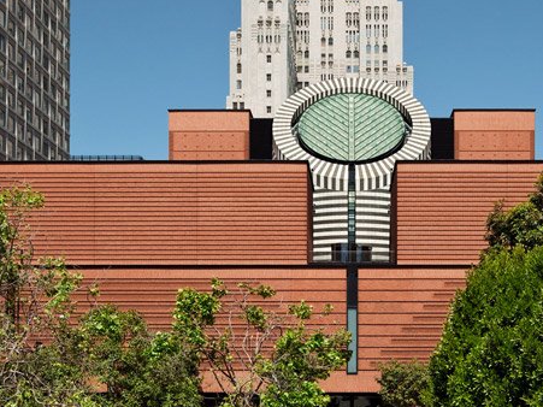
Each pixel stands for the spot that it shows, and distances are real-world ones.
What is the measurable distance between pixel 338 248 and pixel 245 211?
12.5 metres

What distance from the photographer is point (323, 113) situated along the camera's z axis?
76.1m

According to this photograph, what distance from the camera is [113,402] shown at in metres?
33.1

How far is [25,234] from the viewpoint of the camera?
94.9 feet

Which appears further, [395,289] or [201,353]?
[395,289]

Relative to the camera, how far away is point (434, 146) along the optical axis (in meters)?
78.0

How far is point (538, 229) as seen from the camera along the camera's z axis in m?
37.4

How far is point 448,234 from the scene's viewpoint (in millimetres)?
58498

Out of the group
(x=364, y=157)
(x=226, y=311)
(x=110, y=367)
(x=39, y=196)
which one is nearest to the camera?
(x=39, y=196)

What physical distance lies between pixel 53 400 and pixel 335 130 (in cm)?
5061

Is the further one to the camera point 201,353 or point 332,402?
point 332,402

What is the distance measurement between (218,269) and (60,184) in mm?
14324

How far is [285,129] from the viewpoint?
7416 centimetres

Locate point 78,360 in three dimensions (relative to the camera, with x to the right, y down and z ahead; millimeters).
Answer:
(-7343, 6027, 32571)

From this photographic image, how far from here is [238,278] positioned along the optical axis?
54618 mm

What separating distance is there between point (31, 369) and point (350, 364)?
98.4ft

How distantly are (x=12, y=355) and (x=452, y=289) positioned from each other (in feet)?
112

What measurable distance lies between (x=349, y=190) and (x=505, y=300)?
48628 mm

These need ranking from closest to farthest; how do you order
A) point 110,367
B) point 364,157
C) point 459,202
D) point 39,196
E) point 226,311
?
point 39,196 < point 110,367 < point 226,311 < point 459,202 < point 364,157

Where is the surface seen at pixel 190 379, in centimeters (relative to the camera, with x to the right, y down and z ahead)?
(-323, 708, 3367)

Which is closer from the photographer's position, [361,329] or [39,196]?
[39,196]

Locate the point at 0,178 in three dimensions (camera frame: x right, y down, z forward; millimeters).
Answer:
(-19398, -1716, 62533)

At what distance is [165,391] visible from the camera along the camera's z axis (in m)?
34.5
